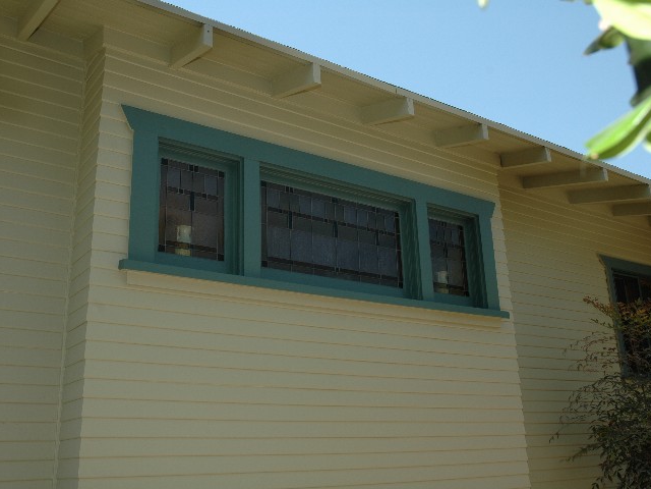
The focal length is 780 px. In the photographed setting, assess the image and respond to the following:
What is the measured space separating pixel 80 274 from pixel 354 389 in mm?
2046

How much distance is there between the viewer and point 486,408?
20.6ft

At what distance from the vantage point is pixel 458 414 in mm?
6060

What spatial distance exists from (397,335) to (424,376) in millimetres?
387

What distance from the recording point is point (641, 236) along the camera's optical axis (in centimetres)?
947

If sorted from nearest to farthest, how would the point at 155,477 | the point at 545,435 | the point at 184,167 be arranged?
the point at 155,477, the point at 184,167, the point at 545,435

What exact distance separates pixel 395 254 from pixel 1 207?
9.91ft

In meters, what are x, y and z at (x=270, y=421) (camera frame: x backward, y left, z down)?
(-5.01, 0.36, 1.14)

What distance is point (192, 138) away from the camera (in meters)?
5.24

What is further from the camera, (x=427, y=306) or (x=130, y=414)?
(x=427, y=306)

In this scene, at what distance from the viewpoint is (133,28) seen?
17.0ft

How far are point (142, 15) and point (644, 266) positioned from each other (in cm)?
684

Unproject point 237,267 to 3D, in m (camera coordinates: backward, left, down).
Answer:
(-5.26, 0.60, 0.16)

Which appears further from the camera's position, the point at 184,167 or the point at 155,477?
the point at 184,167

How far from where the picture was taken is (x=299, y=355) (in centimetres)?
529

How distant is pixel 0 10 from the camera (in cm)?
507

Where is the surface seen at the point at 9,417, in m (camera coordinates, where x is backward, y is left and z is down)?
(-4.60, 1.87, 1.02)

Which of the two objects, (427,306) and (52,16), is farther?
(427,306)

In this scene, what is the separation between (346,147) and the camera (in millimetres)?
6183

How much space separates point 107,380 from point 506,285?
384 centimetres

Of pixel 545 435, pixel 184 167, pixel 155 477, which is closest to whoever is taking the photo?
pixel 155 477

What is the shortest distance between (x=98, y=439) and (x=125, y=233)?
4.08ft

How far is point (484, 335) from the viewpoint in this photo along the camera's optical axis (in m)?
6.53
